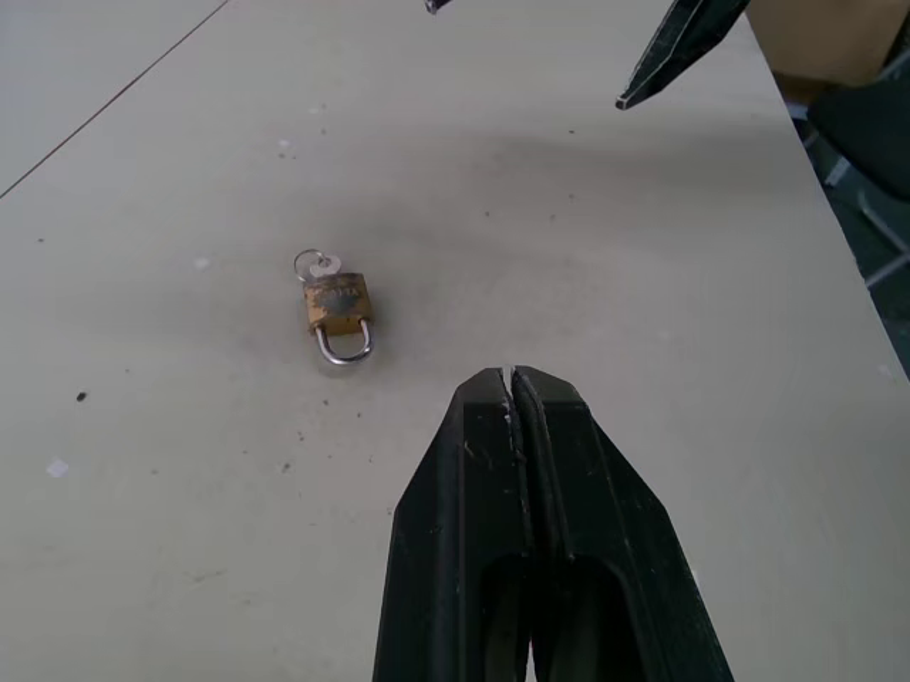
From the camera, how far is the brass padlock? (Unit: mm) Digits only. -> 205
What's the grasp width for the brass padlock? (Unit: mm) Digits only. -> 22
